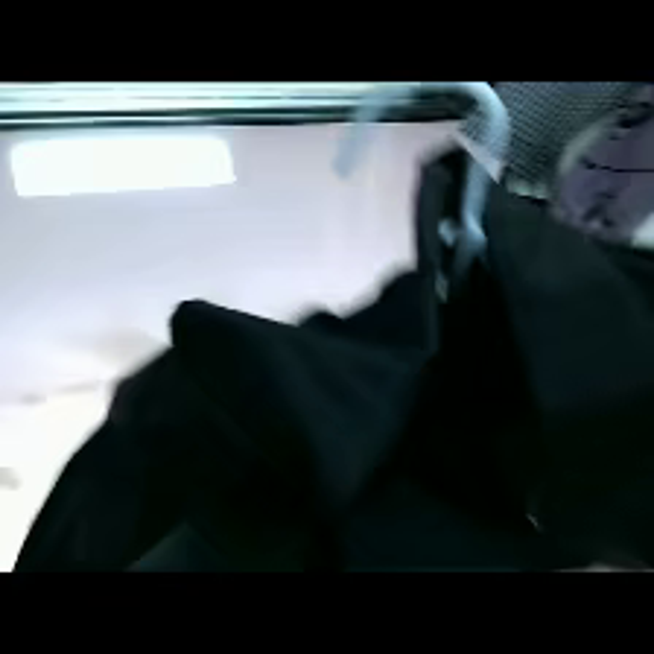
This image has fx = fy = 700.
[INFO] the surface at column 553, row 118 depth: 121.2 centimeters
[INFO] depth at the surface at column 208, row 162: 88.5 centimeters
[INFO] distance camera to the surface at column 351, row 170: 94.9 centimeters
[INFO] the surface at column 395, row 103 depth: 107.2 centimeters
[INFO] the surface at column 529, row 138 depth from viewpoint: 119.7 centimeters
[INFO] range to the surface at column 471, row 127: 109.3 centimeters
